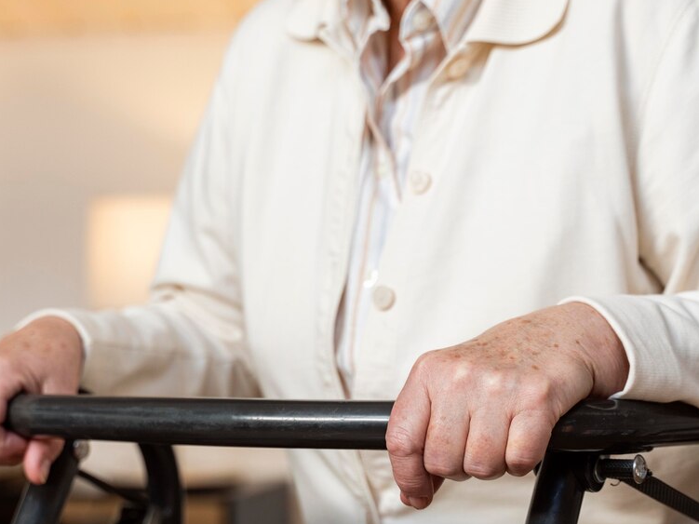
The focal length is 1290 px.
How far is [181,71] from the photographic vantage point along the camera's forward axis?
4.62 meters

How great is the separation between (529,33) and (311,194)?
0.22 m

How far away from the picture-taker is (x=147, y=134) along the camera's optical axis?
4652mm

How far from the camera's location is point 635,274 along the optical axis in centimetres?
95

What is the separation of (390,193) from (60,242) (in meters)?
3.79

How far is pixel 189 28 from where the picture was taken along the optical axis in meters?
4.61

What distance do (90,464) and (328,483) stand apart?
203mm

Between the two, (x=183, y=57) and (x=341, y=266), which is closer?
(x=341, y=266)

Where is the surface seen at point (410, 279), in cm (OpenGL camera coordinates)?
(5, -1, -95)

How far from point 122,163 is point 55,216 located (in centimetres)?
32

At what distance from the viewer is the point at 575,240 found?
926 millimetres

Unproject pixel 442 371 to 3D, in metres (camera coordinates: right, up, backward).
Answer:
(0.05, -0.06, -0.65)

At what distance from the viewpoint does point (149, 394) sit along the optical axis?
41.2 inches

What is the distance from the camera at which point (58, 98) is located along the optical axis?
4.73 m

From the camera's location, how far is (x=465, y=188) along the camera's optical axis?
0.96 m

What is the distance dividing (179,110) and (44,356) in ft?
12.4

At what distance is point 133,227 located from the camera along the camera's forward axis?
393 centimetres

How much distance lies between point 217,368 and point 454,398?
1.72 feet

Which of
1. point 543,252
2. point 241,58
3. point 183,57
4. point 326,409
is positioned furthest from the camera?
point 183,57

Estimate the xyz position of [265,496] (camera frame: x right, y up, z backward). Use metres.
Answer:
(-0.27, -0.77, -4.21)

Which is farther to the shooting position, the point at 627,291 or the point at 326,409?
the point at 627,291

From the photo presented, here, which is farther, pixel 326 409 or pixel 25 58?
pixel 25 58

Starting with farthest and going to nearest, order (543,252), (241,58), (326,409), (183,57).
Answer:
(183,57) → (241,58) → (543,252) → (326,409)
